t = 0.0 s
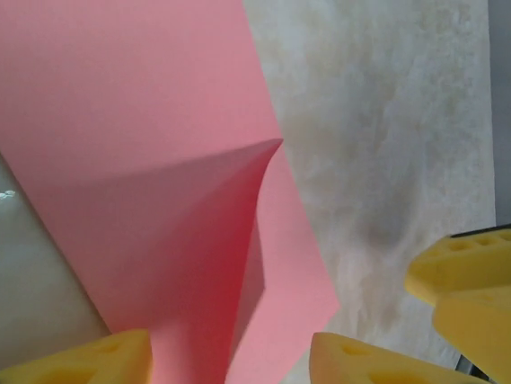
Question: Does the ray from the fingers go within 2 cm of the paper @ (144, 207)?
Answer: No.

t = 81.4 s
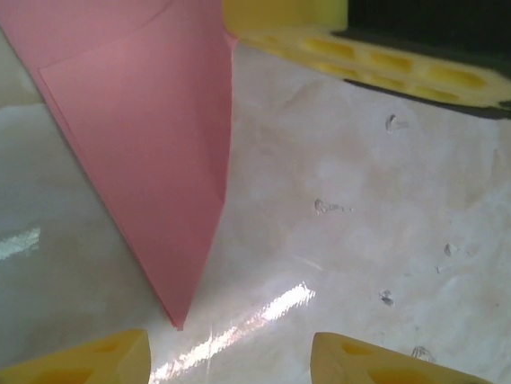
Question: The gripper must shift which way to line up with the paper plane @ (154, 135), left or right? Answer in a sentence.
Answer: Compared with the jaws, the paper plane @ (154, 135) is off to the left.

